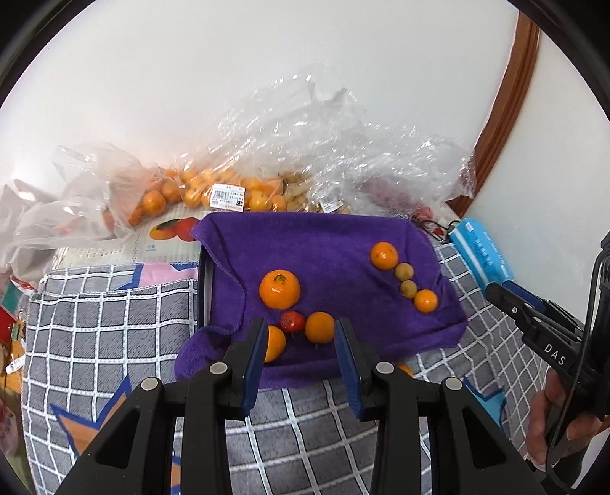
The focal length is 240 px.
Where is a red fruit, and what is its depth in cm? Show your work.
Position in the image: (291, 320)
Opposite edges: (280, 321), (305, 321)
Size in pixels = 305 - 280 = 25 px
Actual size ~ 2.5 cm
Depth = focal length * actual size / size in pixels = 240 * 2.5 / 25 = 24.0 cm
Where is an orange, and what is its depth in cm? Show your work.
Position in the image: (278, 289)
Opposite edges: (259, 289), (300, 289)
Size in pixels = 300 - 259 = 41 px
Actual size ~ 4.3 cm
Depth = focal length * actual size / size in pixels = 240 * 4.3 / 41 = 25.2 cm
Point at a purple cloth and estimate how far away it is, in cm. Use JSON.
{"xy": [325, 249], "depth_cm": 32.9}
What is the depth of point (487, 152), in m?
0.44
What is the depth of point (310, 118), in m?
0.32
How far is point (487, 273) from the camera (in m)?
0.33
